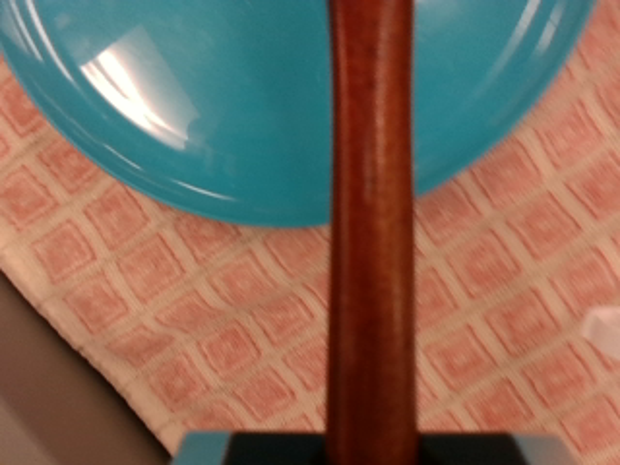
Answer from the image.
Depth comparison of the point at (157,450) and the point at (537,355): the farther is the point at (157,450).
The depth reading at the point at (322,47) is 17.3 centimetres.
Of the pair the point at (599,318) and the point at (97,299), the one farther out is the point at (97,299).
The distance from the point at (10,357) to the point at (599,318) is 17.8 centimetres.
